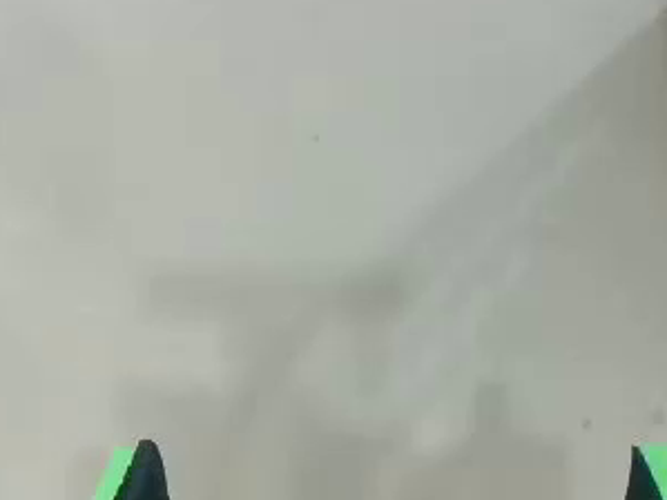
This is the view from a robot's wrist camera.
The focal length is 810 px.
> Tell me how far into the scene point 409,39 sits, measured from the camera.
Approximately 0.260 m.
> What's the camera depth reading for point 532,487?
Approximately 0.248 m.
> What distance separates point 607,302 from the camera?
Approximately 0.257 m.
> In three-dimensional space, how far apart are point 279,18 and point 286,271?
Approximately 0.082 m.
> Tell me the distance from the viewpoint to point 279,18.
Approximately 0.256 m.
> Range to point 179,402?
Approximately 0.240 m.
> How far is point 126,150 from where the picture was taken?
Approximately 0.246 m.
